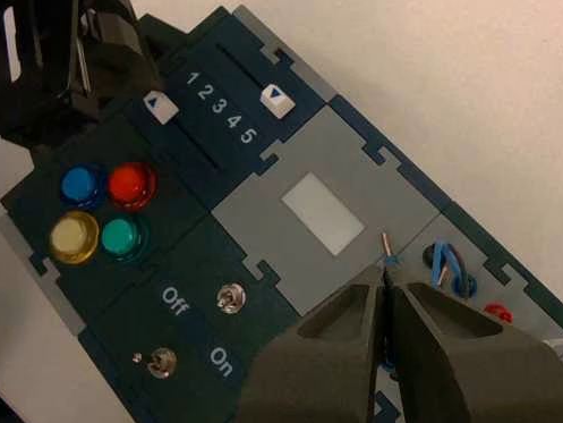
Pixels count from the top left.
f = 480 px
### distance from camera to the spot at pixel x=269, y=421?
7.1 cm

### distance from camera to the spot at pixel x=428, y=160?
36.2 cm

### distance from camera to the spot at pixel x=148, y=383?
29.0 cm

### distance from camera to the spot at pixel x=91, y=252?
31.6 cm

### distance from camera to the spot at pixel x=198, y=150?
31.4 cm

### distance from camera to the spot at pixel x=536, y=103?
34.9 cm

